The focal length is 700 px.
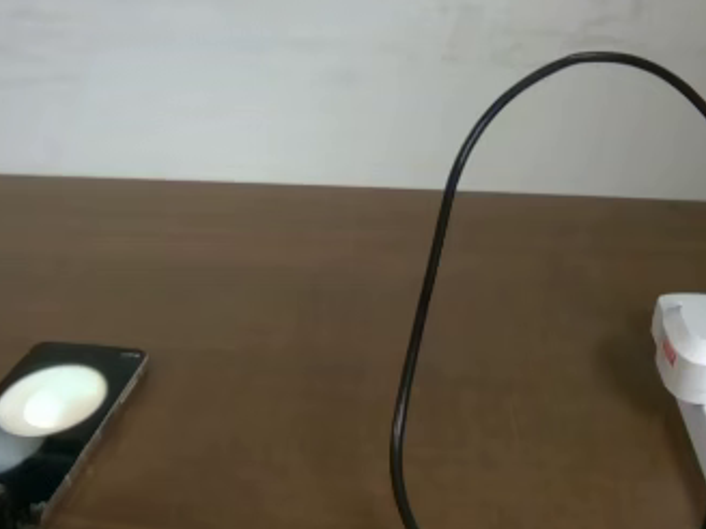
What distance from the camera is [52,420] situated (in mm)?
358

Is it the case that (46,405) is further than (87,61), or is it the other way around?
(87,61)

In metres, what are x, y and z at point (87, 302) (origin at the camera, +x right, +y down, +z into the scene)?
(-0.179, 0.025, 0.474)

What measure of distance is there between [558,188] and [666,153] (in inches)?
3.72

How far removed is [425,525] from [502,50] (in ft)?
1.332

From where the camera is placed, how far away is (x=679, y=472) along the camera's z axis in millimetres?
334

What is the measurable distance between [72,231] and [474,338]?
1.119 feet

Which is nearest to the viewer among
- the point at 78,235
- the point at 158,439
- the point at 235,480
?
the point at 235,480

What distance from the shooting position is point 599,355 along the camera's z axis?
418mm

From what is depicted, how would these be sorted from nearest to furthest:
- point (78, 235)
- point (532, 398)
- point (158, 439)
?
point (158, 439)
point (532, 398)
point (78, 235)

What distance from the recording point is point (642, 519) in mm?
309

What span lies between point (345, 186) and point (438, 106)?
0.365 feet

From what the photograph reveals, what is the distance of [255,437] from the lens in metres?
0.357

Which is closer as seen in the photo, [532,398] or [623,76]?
[532,398]

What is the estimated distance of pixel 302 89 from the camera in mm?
607

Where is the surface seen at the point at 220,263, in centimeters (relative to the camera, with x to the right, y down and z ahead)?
(-9.8, -0.1, 52.2)

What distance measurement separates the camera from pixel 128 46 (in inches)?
23.80

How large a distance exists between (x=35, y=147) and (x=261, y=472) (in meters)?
0.462

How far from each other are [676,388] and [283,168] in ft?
1.331

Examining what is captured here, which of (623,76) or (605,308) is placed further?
(623,76)

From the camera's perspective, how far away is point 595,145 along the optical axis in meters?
0.604

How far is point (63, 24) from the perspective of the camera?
602 mm

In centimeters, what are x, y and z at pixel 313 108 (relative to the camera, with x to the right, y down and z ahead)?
(-3.4, -13.6, 61.4)
